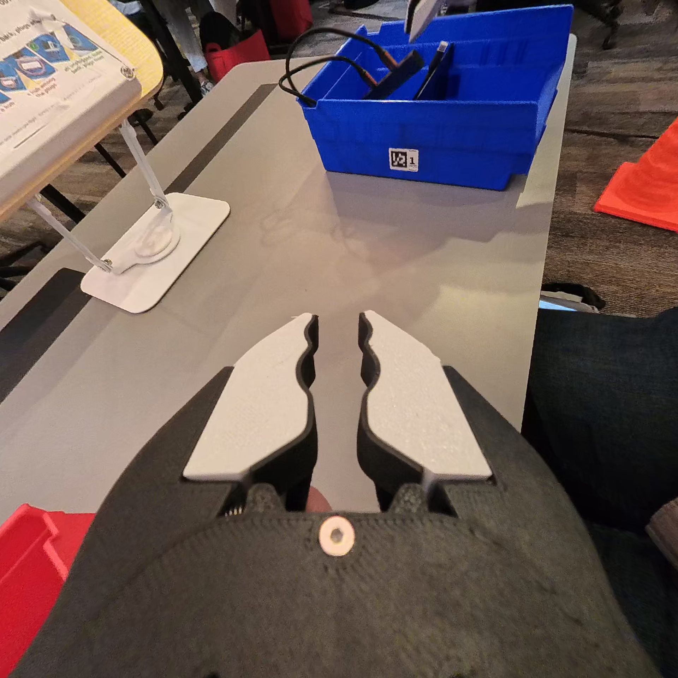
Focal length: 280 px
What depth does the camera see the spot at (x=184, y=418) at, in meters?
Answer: 0.075m
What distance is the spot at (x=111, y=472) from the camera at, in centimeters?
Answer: 29.3cm
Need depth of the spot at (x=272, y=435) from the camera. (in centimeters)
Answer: 7.1cm
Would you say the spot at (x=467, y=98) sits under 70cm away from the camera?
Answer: yes
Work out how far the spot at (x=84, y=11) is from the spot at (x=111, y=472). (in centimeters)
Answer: 50.6cm
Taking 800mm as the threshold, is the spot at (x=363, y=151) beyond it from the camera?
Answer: no
